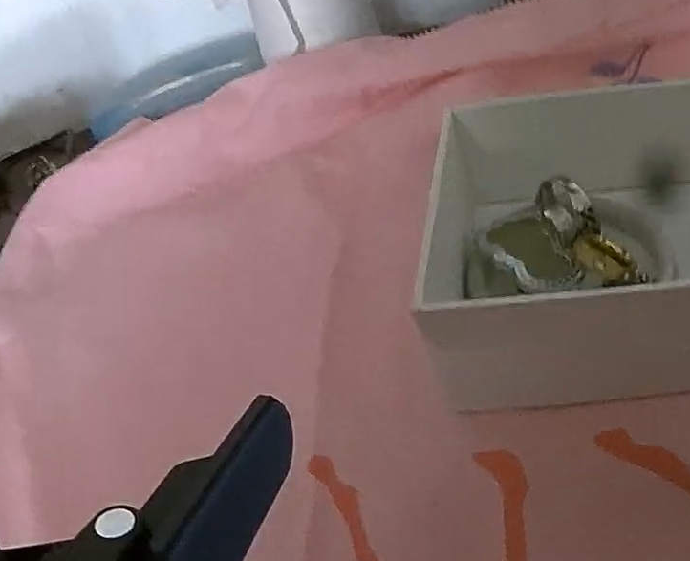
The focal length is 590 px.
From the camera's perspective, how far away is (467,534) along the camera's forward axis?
14.1cm

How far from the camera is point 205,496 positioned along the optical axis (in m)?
0.086

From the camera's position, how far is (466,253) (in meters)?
0.188

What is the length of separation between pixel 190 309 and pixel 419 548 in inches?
5.46

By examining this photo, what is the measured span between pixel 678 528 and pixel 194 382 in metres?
0.165

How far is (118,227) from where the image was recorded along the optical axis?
0.301 meters

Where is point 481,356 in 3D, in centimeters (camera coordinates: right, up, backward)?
(3.4, -1.9, -14.4)

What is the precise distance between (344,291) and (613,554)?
0.425ft

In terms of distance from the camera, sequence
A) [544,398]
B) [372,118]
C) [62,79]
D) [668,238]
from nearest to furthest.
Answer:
[544,398] → [668,238] → [372,118] → [62,79]

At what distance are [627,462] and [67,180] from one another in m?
0.311

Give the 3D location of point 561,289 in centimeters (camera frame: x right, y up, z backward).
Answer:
(6.1, -0.3, -16.0)

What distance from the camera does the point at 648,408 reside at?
0.144m

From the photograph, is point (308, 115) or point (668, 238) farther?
point (308, 115)

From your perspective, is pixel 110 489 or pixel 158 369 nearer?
pixel 110 489

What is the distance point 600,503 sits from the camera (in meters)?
0.132

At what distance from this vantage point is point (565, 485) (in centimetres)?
13.9

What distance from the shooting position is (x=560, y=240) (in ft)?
0.571

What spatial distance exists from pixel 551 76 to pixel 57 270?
0.271 m

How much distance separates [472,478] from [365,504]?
0.102 feet

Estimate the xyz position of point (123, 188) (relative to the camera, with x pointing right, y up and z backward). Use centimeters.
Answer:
(-12.5, 4.7, -30.9)

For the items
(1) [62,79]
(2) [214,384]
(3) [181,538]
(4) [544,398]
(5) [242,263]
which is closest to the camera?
(3) [181,538]

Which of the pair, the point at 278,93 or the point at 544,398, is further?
the point at 278,93

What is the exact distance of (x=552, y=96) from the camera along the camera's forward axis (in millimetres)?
183
